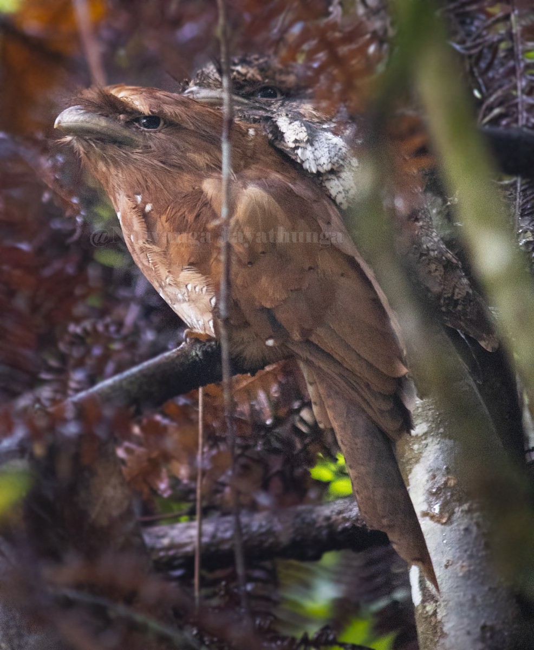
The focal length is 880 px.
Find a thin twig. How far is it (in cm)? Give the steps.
Location: (198, 491)
Opposite edges: (196, 608), (202, 386)
Size in pixels = sqrt((202 - 196)^2 + (608 - 386)^2) = 222 px
Real size: about 8.4 cm
Depth = focal length * real size / size in pixels = 880 * 8.4 / 222 = 33.3 cm
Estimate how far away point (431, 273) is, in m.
0.32
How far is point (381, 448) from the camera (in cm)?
31.1
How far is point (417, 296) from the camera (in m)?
0.32
